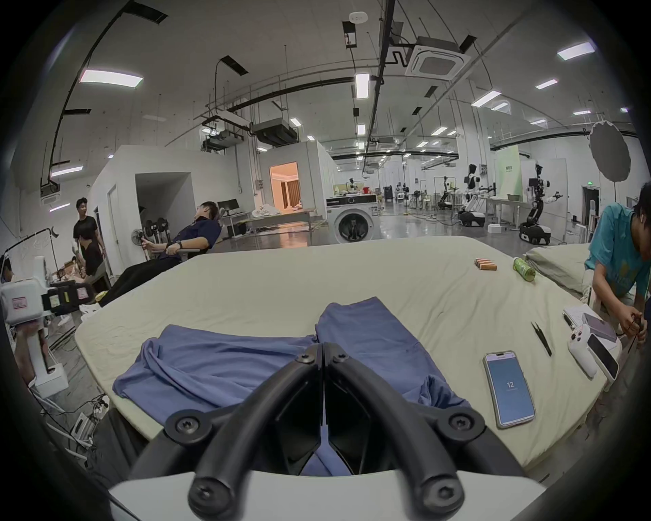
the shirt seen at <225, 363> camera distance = 33 cm.
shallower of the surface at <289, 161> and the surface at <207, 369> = The surface at <207, 369>.
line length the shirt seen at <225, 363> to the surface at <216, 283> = 53 cm.
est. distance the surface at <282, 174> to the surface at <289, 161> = 68 cm.
